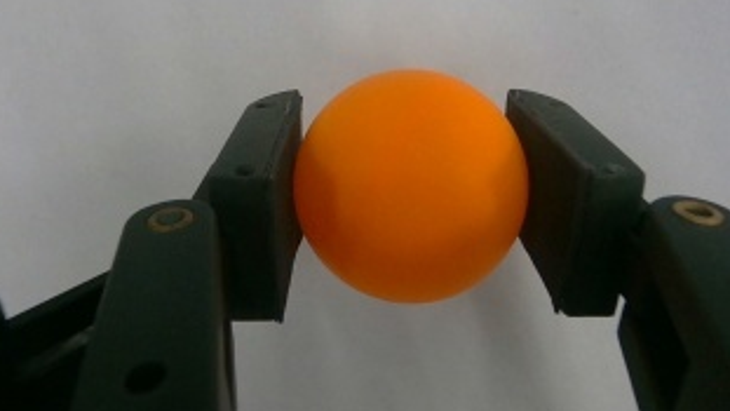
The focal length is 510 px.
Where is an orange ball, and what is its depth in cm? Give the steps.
Position in the image: (411, 167)
Opposite edges: (410, 71), (410, 301)
Span in pixels = 301 − 71 = 230 px
Actual span ≈ 4.0 cm
Depth = focal length × actual span ÷ span in pixels = 510 × 4.0 ÷ 230 = 8.9 cm
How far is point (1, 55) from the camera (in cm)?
14.1
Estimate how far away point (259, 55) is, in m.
0.135
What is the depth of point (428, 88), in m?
0.090
